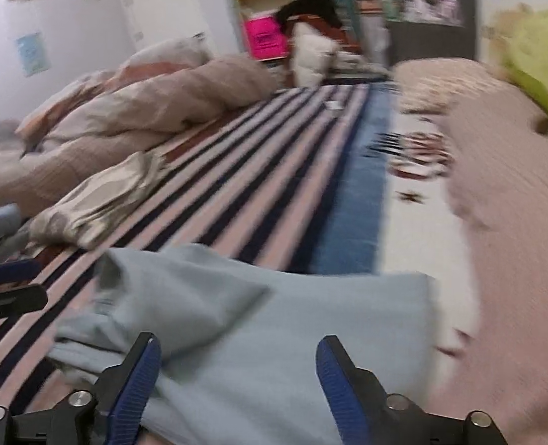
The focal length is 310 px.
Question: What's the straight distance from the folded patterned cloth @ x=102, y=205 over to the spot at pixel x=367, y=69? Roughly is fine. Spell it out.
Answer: one hundred seventy-nine centimetres

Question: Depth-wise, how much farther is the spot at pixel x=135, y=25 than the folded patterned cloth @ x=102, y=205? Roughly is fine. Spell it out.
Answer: two hundred thirty-seven centimetres

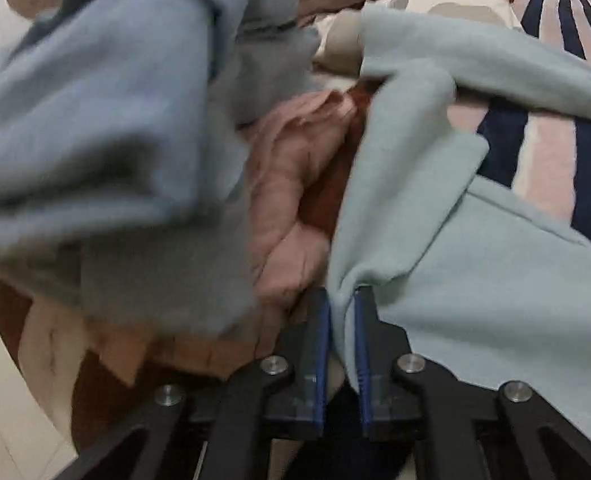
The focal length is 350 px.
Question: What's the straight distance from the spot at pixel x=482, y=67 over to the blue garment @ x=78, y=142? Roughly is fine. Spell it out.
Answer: twenty-five centimetres

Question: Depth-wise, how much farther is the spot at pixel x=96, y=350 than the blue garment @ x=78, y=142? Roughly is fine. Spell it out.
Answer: six centimetres

